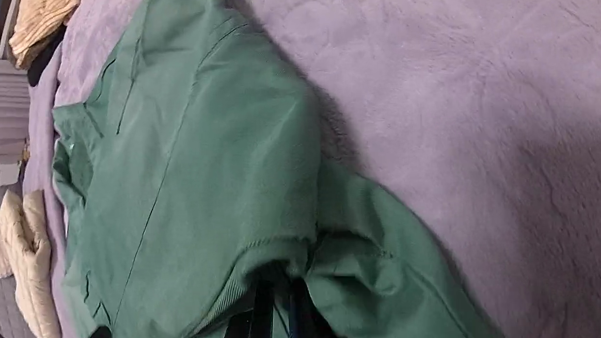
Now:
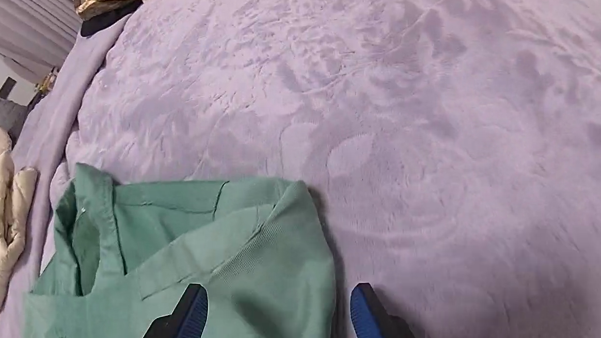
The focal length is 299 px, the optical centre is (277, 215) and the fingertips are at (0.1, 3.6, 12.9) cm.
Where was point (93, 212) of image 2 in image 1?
[74, 125]
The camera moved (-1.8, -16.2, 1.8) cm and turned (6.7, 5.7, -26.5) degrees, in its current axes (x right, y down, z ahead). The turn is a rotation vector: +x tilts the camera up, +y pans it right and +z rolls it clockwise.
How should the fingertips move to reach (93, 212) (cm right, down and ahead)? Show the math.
Same point in image 1: (74, 125)
Lens distortion: too large to triangulate
Depth ≈ 24.2 cm
Right of the camera ≈ -17.2 cm
Down from the camera ≈ -0.2 cm
From the fingertips = (right, down, depth) - fingertips = (-17.2, -0.2, 24.2) - (0.1, 3.6, 12.9) = (-17.3, -3.8, 11.3) cm
Between the fingers? no
